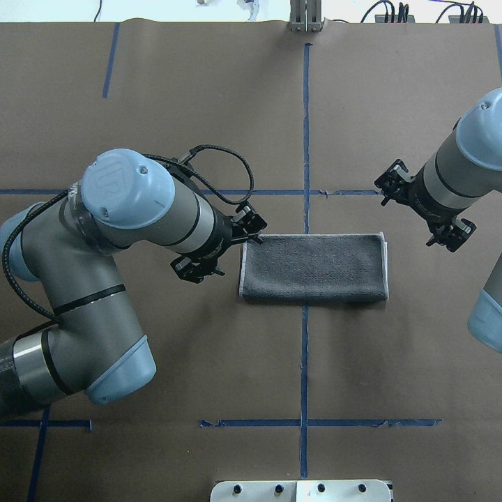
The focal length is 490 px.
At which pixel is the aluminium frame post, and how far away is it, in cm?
(305, 15), 99.2 cm
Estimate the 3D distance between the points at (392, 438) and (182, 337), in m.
0.370
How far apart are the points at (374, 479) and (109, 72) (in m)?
0.902
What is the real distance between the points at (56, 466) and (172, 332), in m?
0.253
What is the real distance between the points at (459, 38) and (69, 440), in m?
1.037
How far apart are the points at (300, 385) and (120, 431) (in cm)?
28.4
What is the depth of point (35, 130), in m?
0.938
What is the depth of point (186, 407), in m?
0.762
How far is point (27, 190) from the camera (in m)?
0.894
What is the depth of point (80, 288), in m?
0.497
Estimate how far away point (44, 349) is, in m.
0.492
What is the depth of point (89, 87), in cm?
97.4
